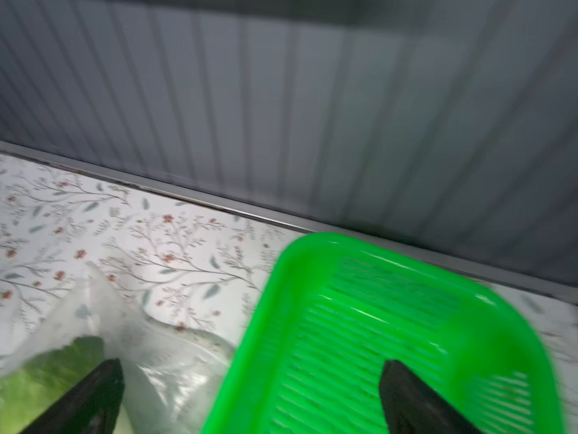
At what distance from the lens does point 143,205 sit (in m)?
0.464

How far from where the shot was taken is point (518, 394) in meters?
0.280

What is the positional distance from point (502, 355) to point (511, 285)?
17.8cm

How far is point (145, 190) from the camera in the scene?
491mm

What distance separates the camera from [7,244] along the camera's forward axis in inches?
15.52

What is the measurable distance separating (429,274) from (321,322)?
0.140 meters

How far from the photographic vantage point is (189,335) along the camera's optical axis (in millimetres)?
347

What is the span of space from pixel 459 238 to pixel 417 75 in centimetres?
25.8

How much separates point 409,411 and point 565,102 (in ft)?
1.093

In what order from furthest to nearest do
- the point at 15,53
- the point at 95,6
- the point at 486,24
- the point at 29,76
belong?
the point at 29,76 → the point at 15,53 → the point at 95,6 → the point at 486,24

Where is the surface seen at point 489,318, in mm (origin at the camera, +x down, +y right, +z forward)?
(98, 204, 311)

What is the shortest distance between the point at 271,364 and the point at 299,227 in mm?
214

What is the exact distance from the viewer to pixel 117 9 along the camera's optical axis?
11.98 inches

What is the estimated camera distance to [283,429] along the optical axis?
11.76 inches

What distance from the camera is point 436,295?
331 mm

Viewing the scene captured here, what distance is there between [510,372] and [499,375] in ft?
0.039

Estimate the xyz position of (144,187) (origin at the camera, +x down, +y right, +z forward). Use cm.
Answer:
(-5.3, -28.0, 49.2)

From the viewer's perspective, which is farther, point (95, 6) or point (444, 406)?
point (95, 6)

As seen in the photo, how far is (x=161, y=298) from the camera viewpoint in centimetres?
37.1

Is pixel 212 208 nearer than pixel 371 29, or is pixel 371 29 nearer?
pixel 371 29

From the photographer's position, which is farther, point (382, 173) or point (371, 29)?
point (382, 173)

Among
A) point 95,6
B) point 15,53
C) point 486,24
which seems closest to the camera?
point 486,24

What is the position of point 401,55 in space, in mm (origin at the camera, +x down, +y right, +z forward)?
(-147, 107, 284)
